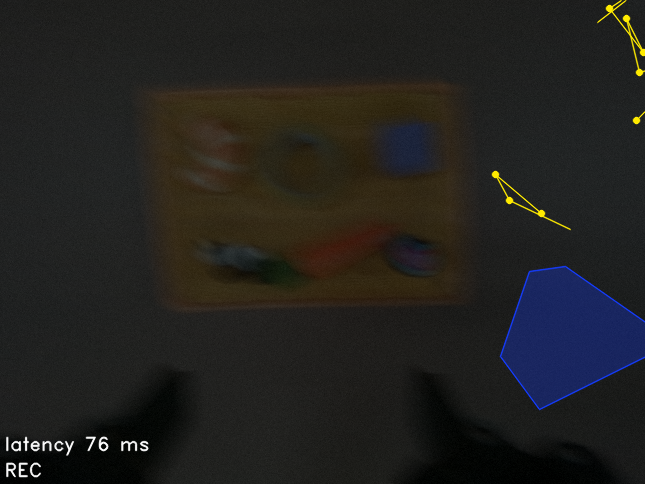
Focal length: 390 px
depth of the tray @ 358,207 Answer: 55.9 centimeters.
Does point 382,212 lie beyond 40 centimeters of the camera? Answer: Yep.
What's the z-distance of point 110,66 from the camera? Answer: 54.2 centimeters.
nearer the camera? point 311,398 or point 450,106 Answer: Point 450,106.
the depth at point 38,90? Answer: 54.3 centimeters.
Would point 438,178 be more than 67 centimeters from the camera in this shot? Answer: Nope.
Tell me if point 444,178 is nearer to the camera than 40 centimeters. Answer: Nope.
